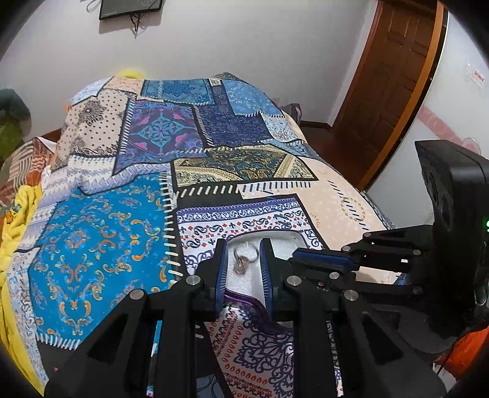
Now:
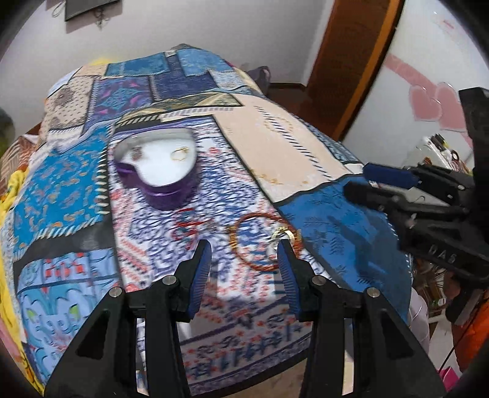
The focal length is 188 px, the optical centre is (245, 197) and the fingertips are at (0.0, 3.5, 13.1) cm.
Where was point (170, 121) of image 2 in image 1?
[253, 199]
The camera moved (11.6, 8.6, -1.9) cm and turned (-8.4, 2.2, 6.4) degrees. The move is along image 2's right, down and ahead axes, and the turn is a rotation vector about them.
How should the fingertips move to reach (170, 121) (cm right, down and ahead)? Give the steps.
Same point in image 1: (253, 199)
Lens distortion: too large to triangulate
Depth by eye ≈ 26.2 cm
Right of the camera ≈ -11.6 cm
Down from the camera ≈ -12.0 cm
From the fingertips = (right, down, depth) − fingertips = (-11.6, -12.0, 26.2) − (0.0, 3.5, 13.1) = (-11.6, -15.5, 13.1) cm
Would closing now pinch that exact spot? no
